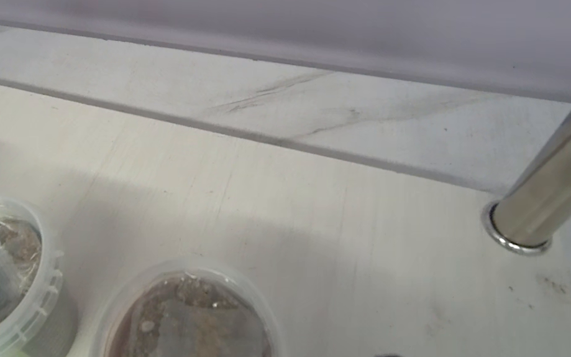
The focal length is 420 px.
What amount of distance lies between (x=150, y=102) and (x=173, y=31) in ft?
0.391

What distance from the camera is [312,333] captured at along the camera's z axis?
217mm

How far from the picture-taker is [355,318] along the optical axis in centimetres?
22.5

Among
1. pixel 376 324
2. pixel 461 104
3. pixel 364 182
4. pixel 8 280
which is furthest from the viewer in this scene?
pixel 461 104

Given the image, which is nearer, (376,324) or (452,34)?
(376,324)

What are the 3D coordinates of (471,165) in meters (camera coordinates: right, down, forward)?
(0.135, -0.012, 0.377)

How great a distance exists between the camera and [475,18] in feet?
1.363

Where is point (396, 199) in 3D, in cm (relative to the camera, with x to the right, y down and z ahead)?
(5.8, 1.0, 26.8)

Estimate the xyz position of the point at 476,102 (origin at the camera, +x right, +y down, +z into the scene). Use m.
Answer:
(0.157, -0.064, 0.420)

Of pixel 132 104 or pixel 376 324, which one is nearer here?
pixel 376 324

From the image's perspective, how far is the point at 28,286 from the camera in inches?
5.78

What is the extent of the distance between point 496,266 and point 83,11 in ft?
1.509

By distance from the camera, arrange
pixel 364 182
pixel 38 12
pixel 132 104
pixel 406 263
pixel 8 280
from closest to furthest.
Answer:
pixel 8 280 < pixel 406 263 < pixel 364 182 < pixel 132 104 < pixel 38 12

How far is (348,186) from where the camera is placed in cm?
26.9

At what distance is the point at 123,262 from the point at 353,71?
32.0cm

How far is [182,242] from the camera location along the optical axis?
9.22 inches

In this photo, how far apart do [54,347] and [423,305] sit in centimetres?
17.8

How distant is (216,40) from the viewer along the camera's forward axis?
46.0 centimetres

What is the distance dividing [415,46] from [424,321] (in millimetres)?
287

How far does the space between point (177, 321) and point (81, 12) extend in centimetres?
43.7

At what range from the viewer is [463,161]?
1.241 feet

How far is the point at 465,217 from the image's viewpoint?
26.6 cm

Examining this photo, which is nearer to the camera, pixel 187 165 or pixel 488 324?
pixel 488 324
